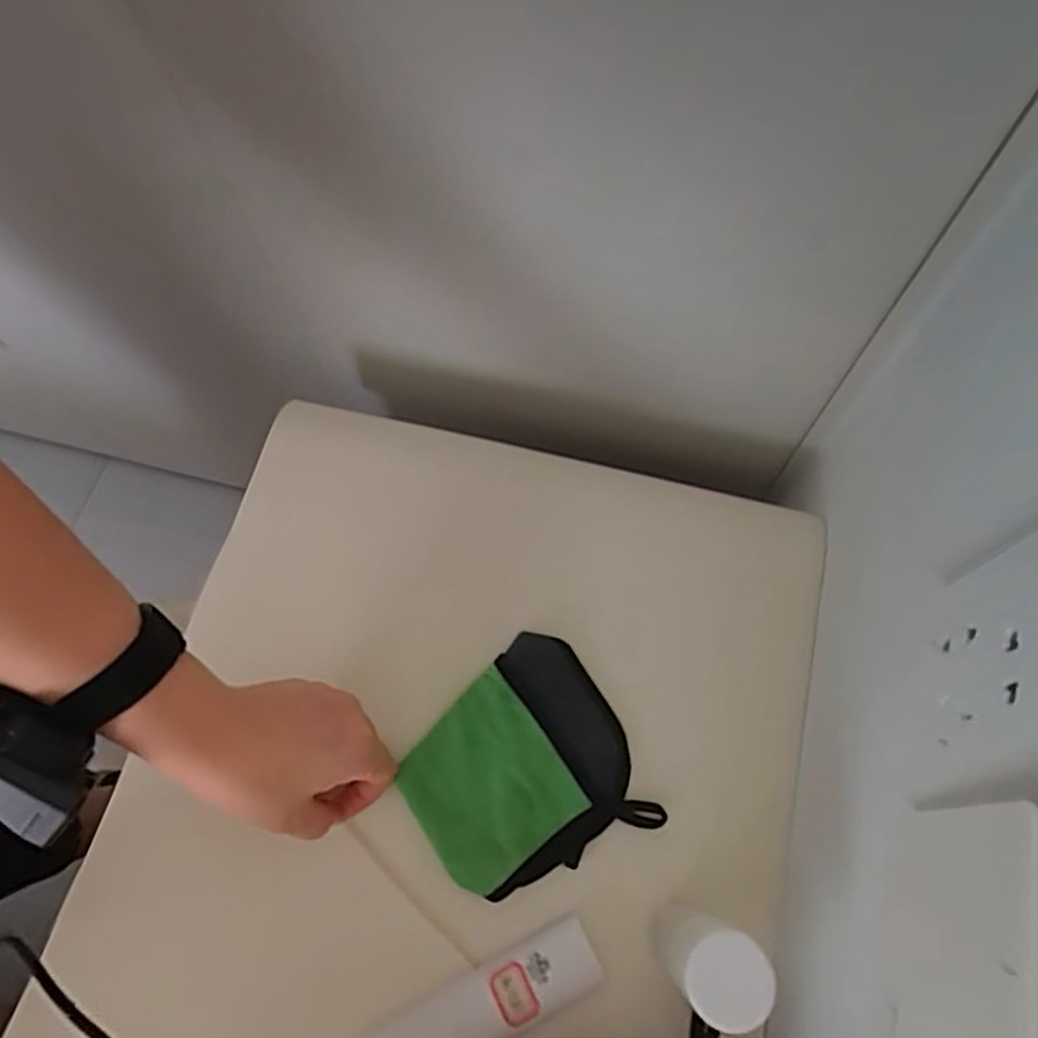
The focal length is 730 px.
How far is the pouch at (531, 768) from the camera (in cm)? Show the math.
Endpoints: (472, 682), (577, 867)
Real size ≈ 12.5 cm
Apparent size = sqrt((577 - 472)^2 + (867 - 682)^2) = 213 px
Distance = focal length * real size / apparent size = 730 * 12.5 / 213 = 42.8 cm
